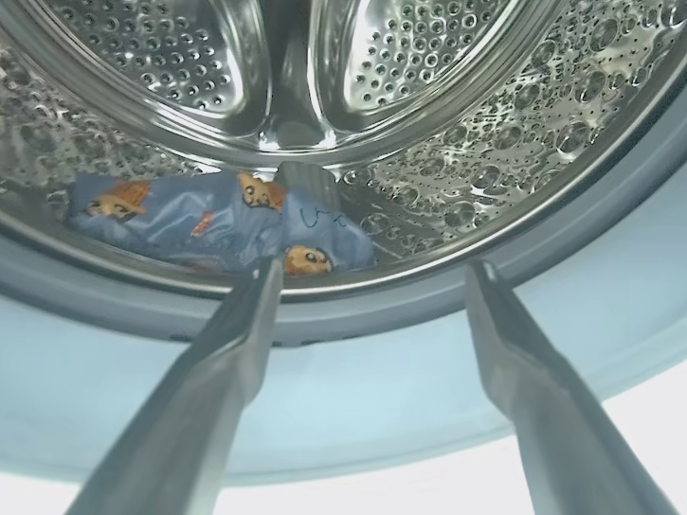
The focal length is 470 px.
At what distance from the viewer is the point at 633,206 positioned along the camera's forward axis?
0.554 ft

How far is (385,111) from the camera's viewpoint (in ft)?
1.46

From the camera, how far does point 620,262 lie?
170 millimetres

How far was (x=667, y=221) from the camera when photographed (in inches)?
6.16

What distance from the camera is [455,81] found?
16.75 inches
